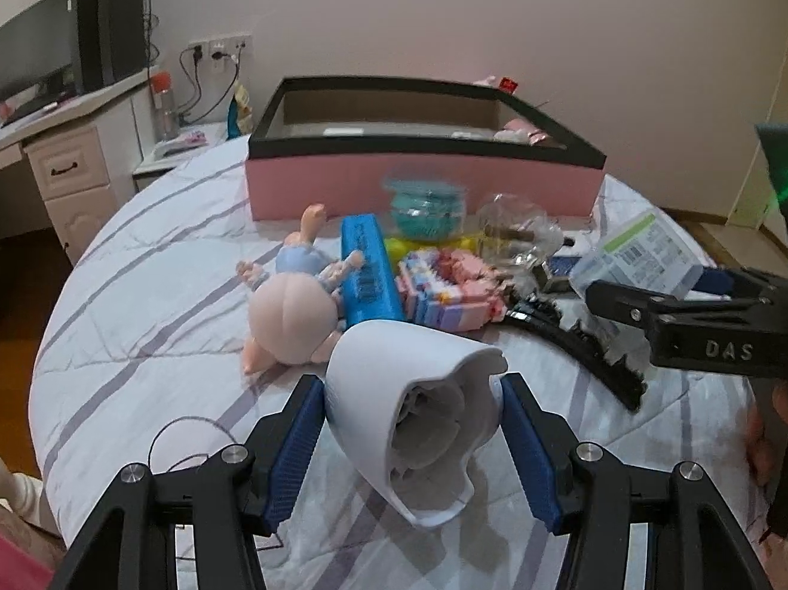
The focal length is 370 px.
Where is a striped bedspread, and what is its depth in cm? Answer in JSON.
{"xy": [147, 311], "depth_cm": 16.2}
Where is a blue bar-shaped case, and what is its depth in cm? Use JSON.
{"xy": [371, 275], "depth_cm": 17.2}
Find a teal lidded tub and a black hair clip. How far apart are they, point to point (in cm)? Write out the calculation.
Teal lidded tub: pixel (426, 204), depth ≈ 19.4 cm
Black hair clip: pixel (584, 346), depth ≈ 17.1 cm
Gap in the image plane ≈ 10.9 cm
Depth gap = 19.4 - 17.1 = 2.3 cm
Distance = √(gap in the image plane² + depth gap²) = √(10.9² + 2.3²) = 11.1 cm
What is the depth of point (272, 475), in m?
0.069
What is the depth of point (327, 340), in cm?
14.7
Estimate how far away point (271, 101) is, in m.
0.291
